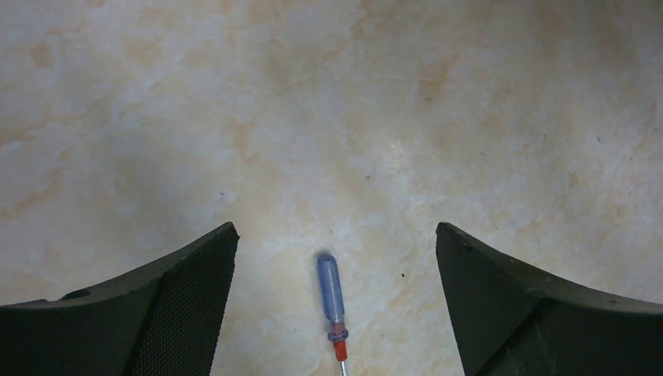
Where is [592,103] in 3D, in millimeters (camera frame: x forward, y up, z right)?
(386, 97, 295)

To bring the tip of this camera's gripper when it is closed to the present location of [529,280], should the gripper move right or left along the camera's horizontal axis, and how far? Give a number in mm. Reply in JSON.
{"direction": "right", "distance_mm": 49}

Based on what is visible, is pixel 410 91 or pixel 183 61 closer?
pixel 183 61

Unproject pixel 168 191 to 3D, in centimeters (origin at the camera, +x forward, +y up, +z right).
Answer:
(29.3, -0.3, -14.7)

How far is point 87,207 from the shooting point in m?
0.28

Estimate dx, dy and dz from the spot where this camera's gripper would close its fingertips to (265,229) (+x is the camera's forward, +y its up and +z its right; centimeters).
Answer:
(16.6, -2.0, -6.7)

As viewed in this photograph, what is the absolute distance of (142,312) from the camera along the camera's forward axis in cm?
7.7

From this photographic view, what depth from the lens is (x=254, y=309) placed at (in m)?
0.32

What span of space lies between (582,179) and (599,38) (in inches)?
6.37

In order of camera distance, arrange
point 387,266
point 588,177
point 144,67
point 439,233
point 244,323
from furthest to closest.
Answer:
point 588,177 → point 387,266 → point 244,323 → point 144,67 → point 439,233

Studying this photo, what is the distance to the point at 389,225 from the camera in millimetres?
342

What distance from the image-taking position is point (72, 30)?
10.55 inches

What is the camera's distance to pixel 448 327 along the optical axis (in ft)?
1.20

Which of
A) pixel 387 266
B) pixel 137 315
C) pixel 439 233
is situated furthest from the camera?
pixel 387 266

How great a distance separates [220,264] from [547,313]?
10.4 cm

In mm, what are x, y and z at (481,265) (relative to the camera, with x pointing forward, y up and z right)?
(101, -23, 43)

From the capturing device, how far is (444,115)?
1.135ft

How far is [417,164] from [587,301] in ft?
0.93

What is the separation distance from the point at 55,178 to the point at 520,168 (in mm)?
444

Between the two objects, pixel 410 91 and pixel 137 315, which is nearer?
pixel 137 315

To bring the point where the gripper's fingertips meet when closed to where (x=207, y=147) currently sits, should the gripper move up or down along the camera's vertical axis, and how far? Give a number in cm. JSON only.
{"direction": "up", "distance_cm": 5.5}

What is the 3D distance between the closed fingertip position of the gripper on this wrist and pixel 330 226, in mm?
180

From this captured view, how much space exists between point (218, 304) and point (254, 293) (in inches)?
8.04

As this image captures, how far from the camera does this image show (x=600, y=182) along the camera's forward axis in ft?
1.30

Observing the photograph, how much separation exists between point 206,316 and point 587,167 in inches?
17.37

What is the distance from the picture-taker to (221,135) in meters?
0.30
